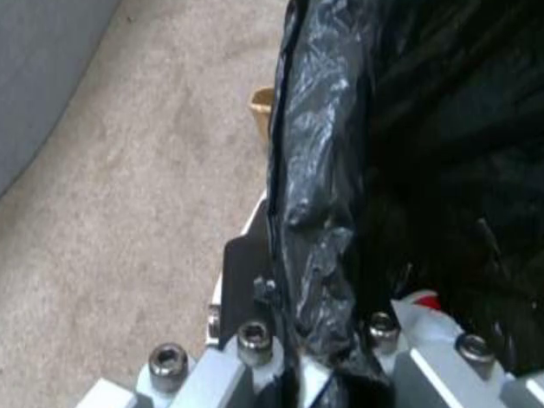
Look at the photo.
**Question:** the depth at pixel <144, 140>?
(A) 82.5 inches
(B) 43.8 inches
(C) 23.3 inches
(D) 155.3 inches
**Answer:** C

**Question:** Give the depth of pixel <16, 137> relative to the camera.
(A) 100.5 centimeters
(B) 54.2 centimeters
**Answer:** B

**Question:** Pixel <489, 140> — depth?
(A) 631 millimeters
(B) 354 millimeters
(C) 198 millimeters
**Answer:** C

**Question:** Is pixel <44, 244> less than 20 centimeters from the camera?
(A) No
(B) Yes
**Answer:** A

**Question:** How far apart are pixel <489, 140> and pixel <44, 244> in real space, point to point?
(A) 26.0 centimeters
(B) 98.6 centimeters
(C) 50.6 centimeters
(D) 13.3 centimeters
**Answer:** C

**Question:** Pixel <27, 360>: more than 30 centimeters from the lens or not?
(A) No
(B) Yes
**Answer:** B

